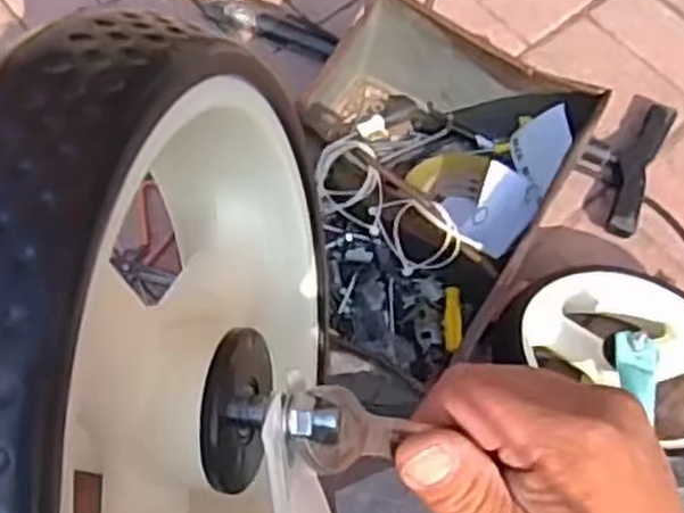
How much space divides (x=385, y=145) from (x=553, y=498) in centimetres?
77.4

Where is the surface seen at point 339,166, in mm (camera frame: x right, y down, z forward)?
(-6, -91, 869)

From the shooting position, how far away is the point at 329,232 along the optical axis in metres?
0.905

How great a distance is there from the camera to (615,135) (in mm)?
1093

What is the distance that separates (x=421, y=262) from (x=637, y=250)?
309 millimetres

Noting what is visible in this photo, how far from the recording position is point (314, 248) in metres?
0.352

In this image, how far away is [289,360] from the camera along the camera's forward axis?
35.3 cm

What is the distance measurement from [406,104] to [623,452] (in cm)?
79.8

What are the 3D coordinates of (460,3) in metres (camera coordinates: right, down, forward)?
(0.148, -0.332, 1.150)

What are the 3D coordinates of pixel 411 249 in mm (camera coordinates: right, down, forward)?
(67, -6, 890)

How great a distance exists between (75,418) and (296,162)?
0.444 feet

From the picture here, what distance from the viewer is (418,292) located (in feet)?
3.051

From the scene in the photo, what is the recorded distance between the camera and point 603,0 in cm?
117.9

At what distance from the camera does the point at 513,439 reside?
294mm

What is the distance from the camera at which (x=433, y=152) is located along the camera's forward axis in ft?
3.409

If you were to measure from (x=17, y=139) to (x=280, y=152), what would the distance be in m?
0.146

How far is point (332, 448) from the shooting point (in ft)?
0.859
